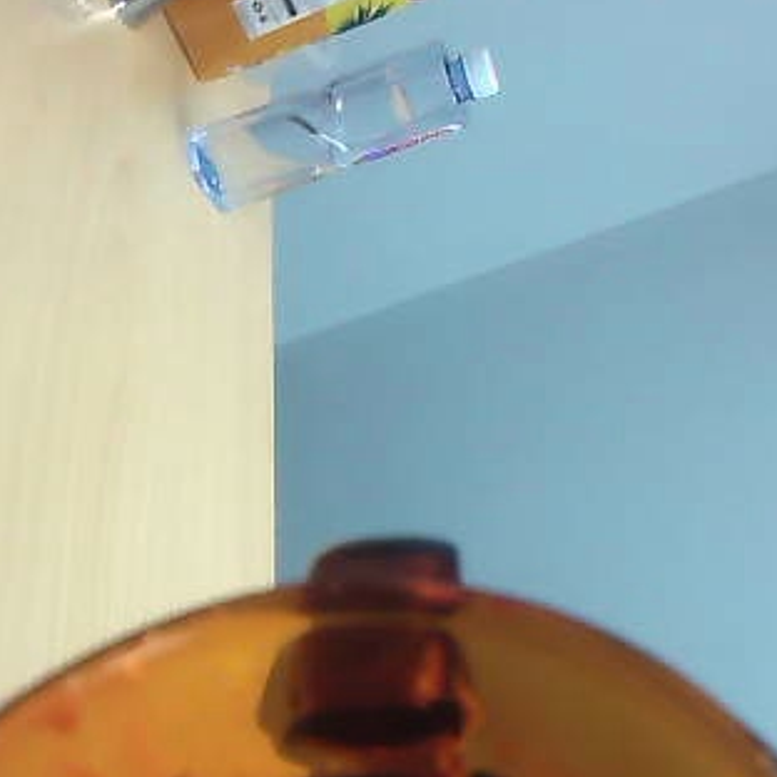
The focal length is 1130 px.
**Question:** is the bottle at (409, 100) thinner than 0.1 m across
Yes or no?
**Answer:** Yes

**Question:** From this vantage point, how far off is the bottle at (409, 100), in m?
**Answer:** About 0.808 m

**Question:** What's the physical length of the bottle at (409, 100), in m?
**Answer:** About 0.234 m

